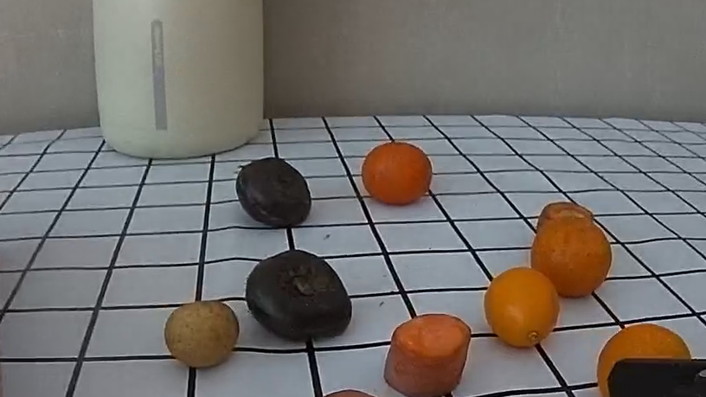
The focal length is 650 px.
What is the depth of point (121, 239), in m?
0.344
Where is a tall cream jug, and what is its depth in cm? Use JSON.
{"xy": [178, 9], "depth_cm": 41.5}
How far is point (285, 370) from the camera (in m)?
0.244
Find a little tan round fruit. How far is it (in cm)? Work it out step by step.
Location: (202, 333)
Edge pixels: (163, 335), (239, 335)
Size in the image = 239 - 163 = 76 px
Real size ≈ 2.8 cm
Distance = focal length * real size / size in the image = 650 * 2.8 / 76 = 23.9 cm
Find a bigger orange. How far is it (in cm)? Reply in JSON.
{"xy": [572, 255], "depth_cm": 28.3}
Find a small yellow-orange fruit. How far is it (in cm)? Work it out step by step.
Location: (523, 304)
Edge pixels: (497, 276), (545, 337)
Size in the image = sqrt((545 - 497)^2 + (337 - 276)^2) = 78 px
Real size ≈ 3.2 cm
Distance = focal length * real size / size in the image = 650 * 3.2 / 78 = 26.7 cm
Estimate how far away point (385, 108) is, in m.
0.607
